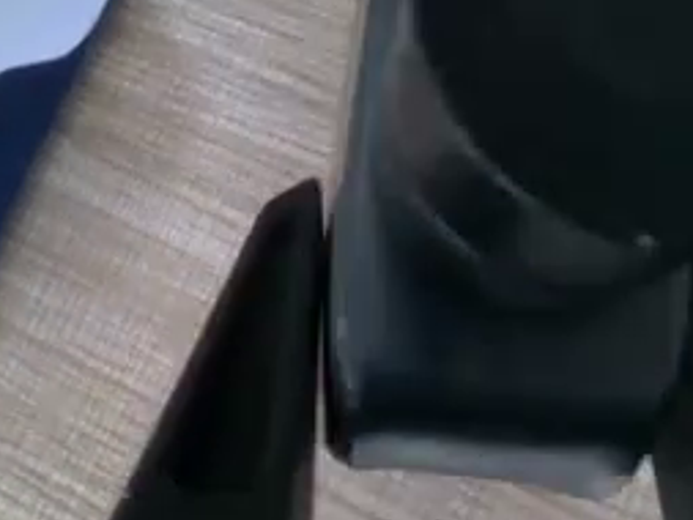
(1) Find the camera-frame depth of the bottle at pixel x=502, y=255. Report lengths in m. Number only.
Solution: 0.067
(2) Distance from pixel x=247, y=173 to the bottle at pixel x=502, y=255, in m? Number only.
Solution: 0.134
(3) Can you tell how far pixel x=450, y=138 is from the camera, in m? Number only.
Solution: 0.058
